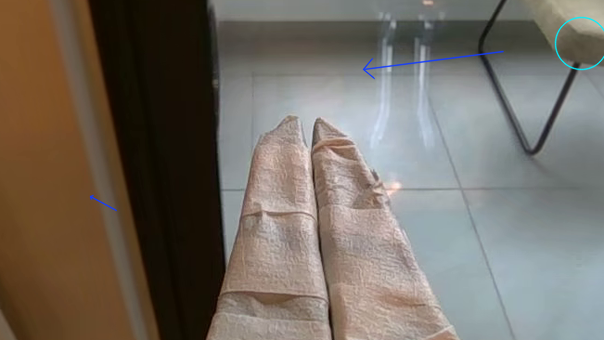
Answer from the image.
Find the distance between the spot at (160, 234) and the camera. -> 0.732 m
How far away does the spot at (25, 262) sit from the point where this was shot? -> 0.628 m
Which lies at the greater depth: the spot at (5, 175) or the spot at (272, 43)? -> The spot at (272, 43)
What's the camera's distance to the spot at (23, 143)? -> 0.535 m
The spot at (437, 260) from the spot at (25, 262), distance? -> 1.028 m
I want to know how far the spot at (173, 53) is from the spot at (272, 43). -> 1.439 m
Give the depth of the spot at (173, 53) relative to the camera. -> 0.586 m
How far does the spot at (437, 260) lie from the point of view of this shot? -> 1.449 m
